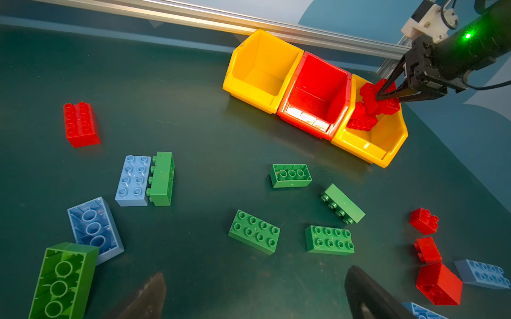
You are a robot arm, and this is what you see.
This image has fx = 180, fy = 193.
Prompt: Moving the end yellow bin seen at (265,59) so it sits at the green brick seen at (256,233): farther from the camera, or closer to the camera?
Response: Closer.

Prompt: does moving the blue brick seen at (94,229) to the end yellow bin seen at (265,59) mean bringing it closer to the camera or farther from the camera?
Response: Farther.

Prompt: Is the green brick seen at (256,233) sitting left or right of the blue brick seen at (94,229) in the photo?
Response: Right.

